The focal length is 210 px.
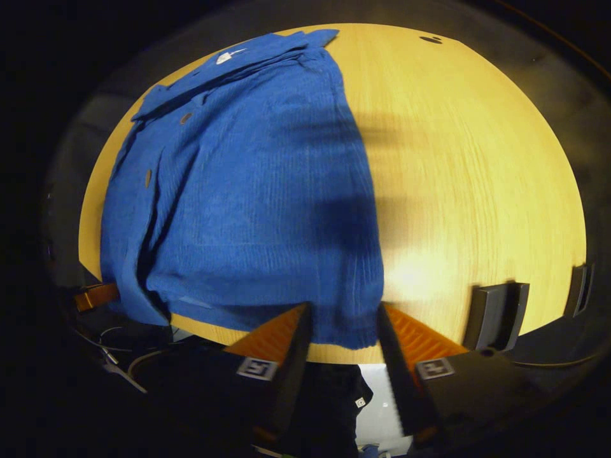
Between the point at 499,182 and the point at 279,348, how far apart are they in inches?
8.84

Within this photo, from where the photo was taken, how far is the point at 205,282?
6.17 inches

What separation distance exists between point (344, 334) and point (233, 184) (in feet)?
0.532

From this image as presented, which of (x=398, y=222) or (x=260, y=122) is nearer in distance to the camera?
(x=398, y=222)

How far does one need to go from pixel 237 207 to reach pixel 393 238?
0.403 feet

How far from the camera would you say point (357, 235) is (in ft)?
0.445

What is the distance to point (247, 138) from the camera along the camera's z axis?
0.564ft

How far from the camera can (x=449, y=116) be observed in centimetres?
13.9

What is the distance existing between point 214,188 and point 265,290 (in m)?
0.108

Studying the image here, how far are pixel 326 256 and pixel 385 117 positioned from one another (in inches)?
5.91

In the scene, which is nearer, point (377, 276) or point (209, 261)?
point (377, 276)

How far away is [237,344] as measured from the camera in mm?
91

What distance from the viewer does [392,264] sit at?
13.0cm

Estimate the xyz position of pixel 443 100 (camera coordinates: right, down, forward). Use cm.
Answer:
(14.2, -16.7, 14.3)

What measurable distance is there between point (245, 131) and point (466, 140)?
21.5cm

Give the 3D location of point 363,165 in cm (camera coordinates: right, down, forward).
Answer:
(4.2, -5.5, 14.3)

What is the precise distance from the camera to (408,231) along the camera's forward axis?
0.131 m

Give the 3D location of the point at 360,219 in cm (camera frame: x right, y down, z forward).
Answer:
(3.8, -0.7, 13.7)

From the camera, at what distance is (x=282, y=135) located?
0.163 meters

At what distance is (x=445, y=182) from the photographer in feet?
0.426
